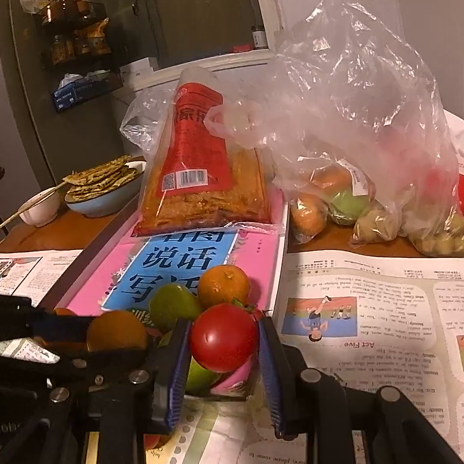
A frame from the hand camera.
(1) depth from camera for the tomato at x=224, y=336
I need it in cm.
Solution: 10.5 cm
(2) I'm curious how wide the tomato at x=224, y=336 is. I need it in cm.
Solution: 3.0 cm
